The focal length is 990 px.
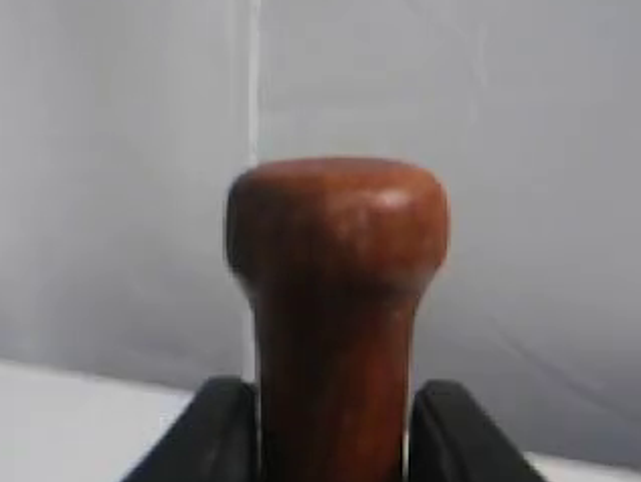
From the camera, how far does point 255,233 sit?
0.345ft

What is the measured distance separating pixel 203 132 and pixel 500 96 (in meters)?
0.17

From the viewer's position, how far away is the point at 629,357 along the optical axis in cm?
52.8

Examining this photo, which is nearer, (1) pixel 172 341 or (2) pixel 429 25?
(2) pixel 429 25

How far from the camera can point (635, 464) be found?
548 mm

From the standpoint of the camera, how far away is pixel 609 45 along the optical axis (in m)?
0.48

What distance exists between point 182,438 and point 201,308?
1.695 ft

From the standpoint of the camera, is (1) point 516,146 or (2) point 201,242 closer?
(1) point 516,146

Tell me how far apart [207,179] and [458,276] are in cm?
15.5

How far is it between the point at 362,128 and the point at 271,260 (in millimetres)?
435

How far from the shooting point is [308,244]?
0.334 feet

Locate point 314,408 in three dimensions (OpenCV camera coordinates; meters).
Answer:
(-0.001, 0.017, 0.105)

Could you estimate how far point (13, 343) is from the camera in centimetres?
67.7

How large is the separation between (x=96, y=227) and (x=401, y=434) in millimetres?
535

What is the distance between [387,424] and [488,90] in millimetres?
417

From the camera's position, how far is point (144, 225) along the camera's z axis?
606 mm

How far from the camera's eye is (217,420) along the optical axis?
10.5 centimetres

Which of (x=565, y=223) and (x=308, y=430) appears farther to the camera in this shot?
(x=565, y=223)

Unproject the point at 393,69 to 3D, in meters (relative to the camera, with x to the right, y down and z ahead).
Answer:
(0.038, -0.089, 0.516)

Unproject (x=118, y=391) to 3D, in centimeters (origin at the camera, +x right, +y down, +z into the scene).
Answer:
(-11.8, 8.8, 58.5)

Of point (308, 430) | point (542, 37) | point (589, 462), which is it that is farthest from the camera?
point (589, 462)

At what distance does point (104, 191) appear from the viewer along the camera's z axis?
606 millimetres

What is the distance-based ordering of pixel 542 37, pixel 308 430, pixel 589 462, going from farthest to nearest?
1. pixel 589 462
2. pixel 542 37
3. pixel 308 430
